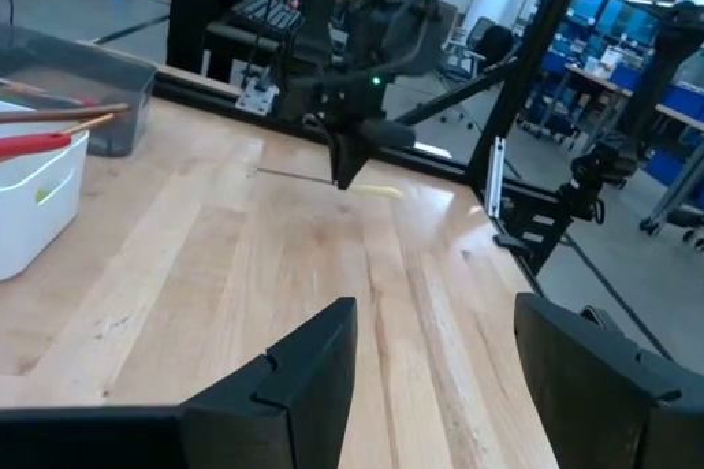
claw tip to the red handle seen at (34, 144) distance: 15 in
